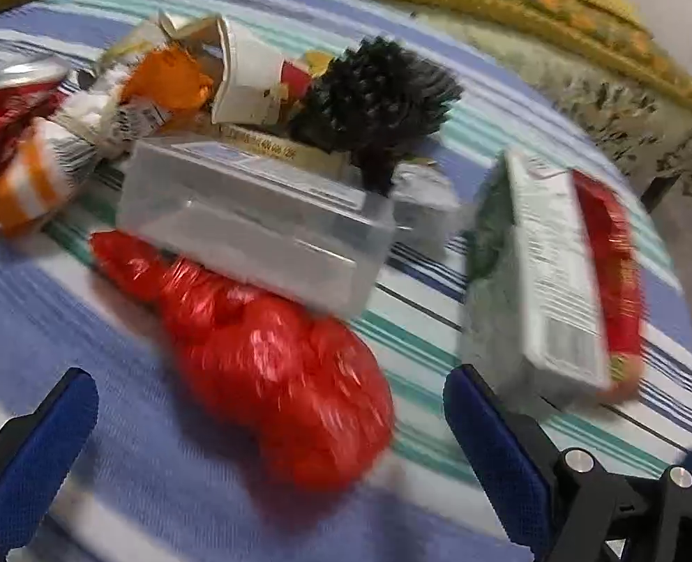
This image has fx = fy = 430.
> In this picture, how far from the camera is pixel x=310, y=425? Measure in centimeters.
10.9 centimeters.
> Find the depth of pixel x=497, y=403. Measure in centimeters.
9.7 centimeters.
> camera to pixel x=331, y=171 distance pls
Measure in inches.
7.3 inches.
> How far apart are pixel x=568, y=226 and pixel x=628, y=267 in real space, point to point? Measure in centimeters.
5.6 centimeters.
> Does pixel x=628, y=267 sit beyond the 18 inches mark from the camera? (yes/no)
No.
